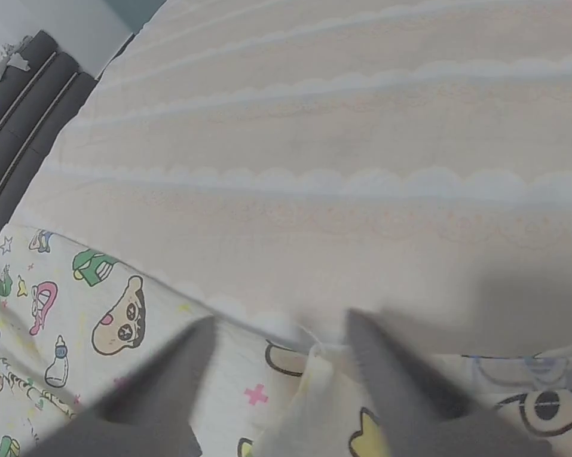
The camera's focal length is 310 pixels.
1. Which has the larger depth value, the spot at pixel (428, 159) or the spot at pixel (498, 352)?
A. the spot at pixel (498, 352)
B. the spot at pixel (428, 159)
B
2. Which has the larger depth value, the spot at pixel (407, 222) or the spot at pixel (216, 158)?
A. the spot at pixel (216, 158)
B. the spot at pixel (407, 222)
A
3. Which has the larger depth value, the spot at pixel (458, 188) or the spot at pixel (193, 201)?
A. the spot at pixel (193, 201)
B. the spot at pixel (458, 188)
A
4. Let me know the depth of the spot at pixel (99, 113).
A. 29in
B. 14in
B
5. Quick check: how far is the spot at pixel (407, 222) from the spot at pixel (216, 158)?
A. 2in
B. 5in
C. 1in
B
